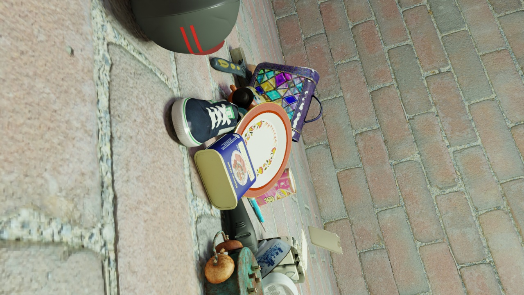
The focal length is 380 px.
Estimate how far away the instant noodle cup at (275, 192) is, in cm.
99.9
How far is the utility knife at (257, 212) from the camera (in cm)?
96.8
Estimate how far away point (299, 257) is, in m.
0.822
